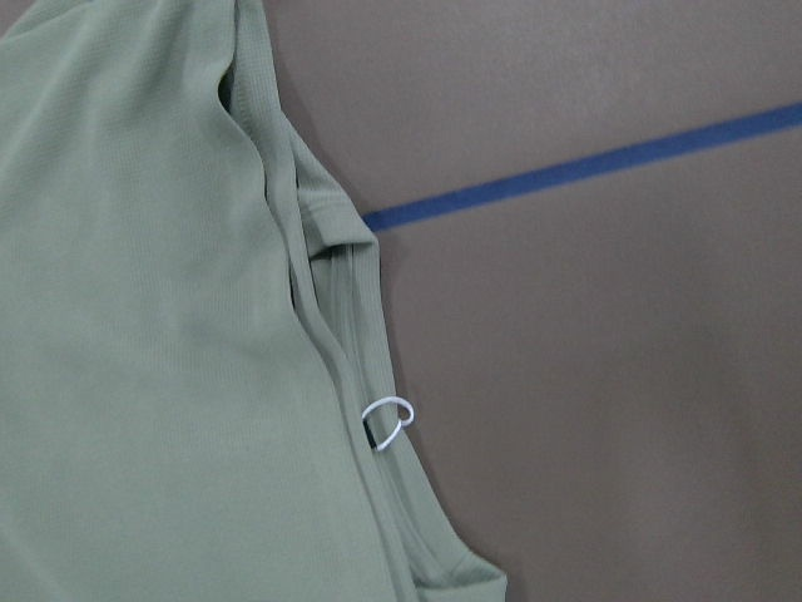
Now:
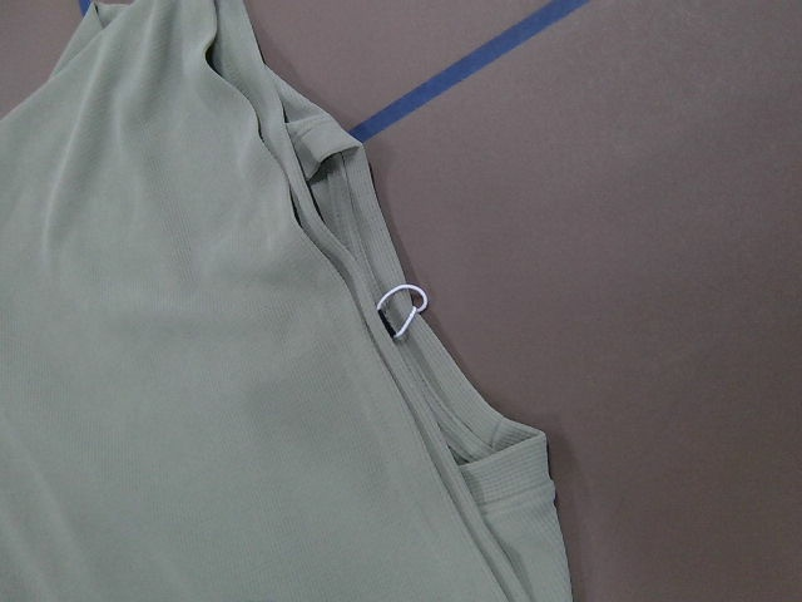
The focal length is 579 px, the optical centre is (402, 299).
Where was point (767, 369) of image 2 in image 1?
[718, 564]
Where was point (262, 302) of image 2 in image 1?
[235, 372]
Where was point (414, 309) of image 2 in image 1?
[399, 423]
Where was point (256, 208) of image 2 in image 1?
[245, 271]
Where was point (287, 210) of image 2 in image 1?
[283, 288]
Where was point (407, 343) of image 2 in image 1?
[386, 455]
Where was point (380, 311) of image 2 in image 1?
[364, 419]
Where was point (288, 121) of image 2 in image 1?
[300, 187]
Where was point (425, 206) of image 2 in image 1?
[430, 320]
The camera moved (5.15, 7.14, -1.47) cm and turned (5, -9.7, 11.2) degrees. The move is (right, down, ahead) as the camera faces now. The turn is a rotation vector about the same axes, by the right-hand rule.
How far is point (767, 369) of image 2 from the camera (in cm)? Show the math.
Same point in image 1: (718, 564)
Lens distortion: small
Corrected for the turn = (718, 564) rotated by (-5, 9.7, -11.2) degrees = (940, 577)
Parallax in y = 577 - 369 = 208 px
Pixels from centre = 577 - 299 = 278 px
Depth = (focal length × move down - pixels from centre × move ahead) / parallax = (579 × 7.14 - 278 × (-1.47)) / 208 = (4134.06 - (-408.66)) / 208 = 4542.72 / 208 = 21.8 cm
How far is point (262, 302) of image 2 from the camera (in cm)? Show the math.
Same point in image 1: (235, 372)
Lens distortion: small
Corrected for the turn = (235, 372) rotated by (-5, 9.7, -11.2) degrees = (356, 442)
Parallax in y = 442 - 302 = 140 px
Pixels from centre = 442 - 299 = 143 px
Depth = (focal length × move down - pixels from centre × move ahead) / parallax = (579 × 7.14 - 143 × (-1.47)) / 140 = (4134.06 - (-210.21)) / 140 = 4344.27 / 140 = 31.0 cm
